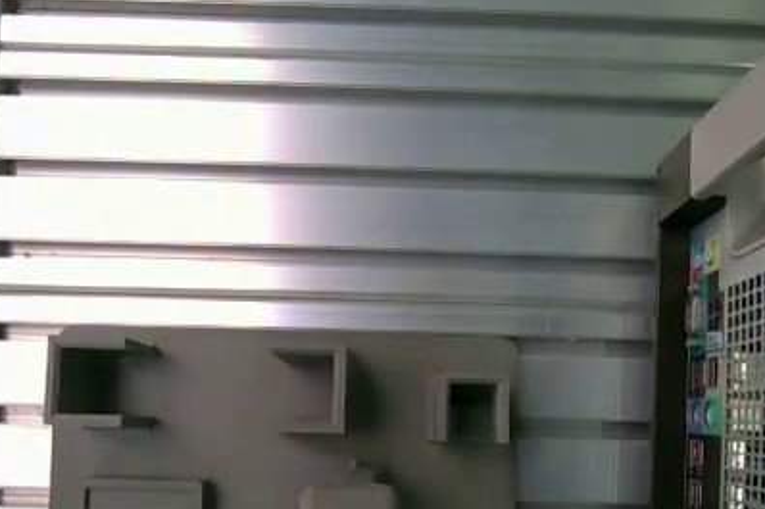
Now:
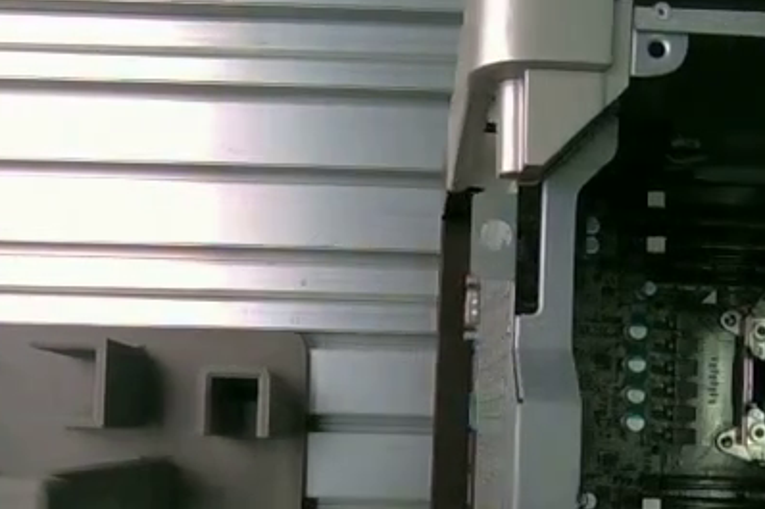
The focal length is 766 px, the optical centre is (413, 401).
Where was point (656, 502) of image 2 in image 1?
out of view
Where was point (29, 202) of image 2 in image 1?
[239, 207]
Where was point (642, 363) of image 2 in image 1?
out of view
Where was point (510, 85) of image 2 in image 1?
out of view
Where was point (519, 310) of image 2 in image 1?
out of view
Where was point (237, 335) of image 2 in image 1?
[451, 340]
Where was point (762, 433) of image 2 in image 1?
out of view
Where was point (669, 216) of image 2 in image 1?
out of view
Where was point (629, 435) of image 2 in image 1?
out of view
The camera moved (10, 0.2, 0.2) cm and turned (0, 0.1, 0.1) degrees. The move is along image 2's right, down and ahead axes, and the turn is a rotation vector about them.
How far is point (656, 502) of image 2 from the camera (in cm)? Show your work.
In image 1: out of view, so can't triangulate
Depth by eye ≈ 32.9 cm
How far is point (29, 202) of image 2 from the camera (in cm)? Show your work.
In image 1: (239, 207)
Lens distortion: small
Without the rotation = (239, 207) rotated by (0, -0.1, -0.1) degrees = (237, 207)
Disparity in x = 237 - 29 = 208 px
Pixels from centre = 237 - 413 = -176 px
Depth = (focal length × move right - pixels from centre × move ahead) / disparity = (766 × 10 - (-176) × 0.2) / 208 = (7660 - (-35.2)) / 208 = 7695.2 / 208 = 37.0 cm
